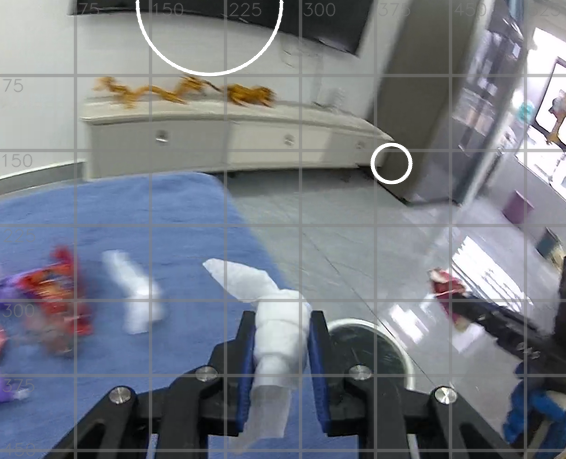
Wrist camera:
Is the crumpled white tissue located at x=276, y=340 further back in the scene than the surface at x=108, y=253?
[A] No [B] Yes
[A] No
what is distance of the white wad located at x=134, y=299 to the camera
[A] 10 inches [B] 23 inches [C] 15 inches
[A] 10 inches
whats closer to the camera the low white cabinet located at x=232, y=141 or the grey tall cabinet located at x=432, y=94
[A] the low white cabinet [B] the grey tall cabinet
[A] the low white cabinet
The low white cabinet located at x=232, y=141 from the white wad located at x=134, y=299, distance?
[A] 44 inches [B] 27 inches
[A] 44 inches
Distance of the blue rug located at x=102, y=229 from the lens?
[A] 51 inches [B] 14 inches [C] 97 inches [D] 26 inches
[B] 14 inches
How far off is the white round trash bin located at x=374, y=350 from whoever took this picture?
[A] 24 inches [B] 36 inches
[A] 24 inches
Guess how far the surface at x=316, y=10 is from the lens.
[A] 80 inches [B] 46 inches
[B] 46 inches
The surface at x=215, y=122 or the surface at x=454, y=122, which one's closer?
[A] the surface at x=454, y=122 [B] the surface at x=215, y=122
[B] the surface at x=215, y=122
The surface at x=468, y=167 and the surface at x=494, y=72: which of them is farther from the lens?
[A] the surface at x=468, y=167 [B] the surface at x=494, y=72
[A] the surface at x=468, y=167
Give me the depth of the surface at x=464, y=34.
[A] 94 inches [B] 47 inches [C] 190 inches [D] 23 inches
[B] 47 inches
